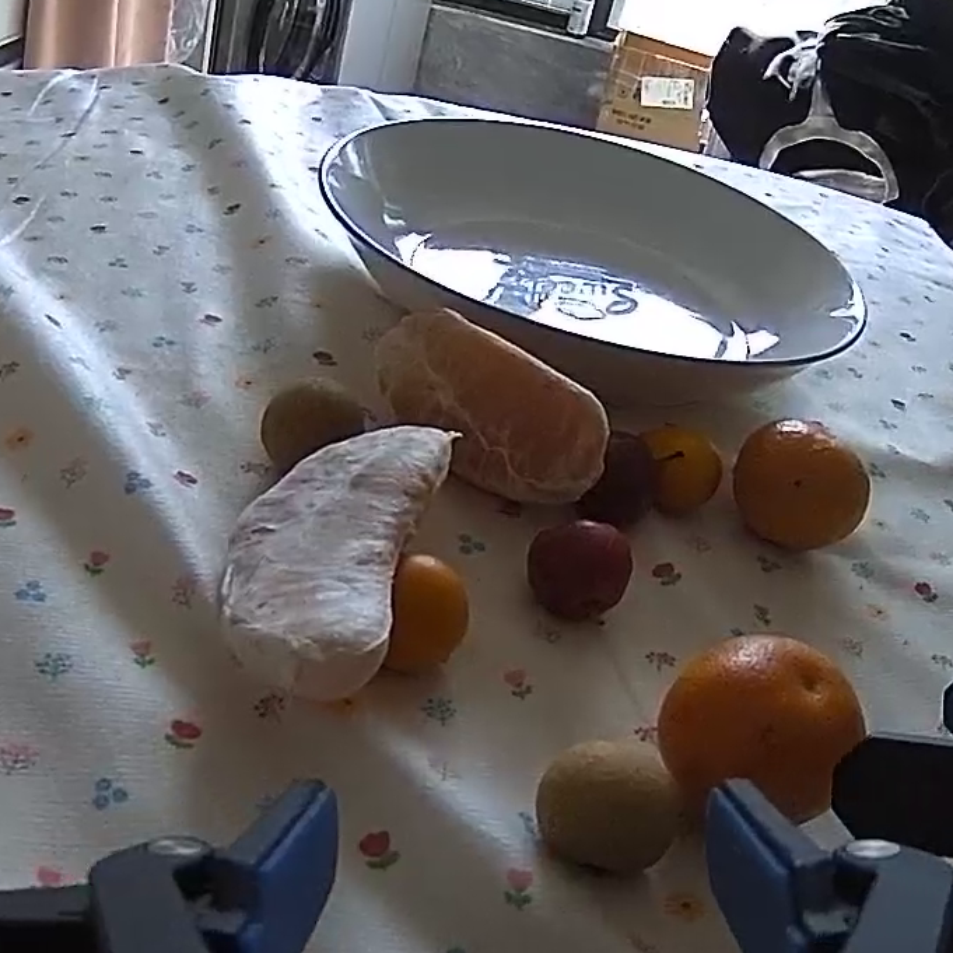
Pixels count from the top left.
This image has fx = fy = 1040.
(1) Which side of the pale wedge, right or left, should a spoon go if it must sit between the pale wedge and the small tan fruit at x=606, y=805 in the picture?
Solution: right
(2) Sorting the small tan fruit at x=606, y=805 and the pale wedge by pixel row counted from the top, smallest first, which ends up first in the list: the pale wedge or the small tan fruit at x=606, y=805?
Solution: the pale wedge
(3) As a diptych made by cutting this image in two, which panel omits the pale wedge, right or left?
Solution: right
